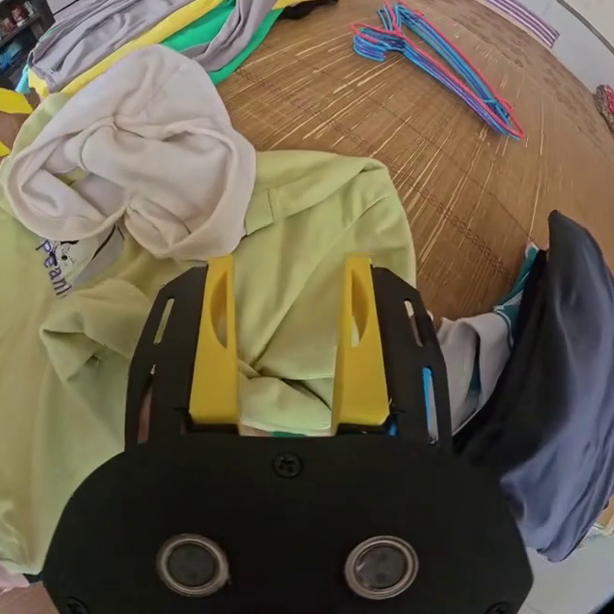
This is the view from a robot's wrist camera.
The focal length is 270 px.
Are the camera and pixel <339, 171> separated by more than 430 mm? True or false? False.
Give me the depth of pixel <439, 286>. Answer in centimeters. 29.3
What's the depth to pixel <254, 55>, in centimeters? 32.5
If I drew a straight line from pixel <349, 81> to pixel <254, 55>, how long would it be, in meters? 0.184
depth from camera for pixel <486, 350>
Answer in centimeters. 23.6
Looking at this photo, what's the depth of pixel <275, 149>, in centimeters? 29.1
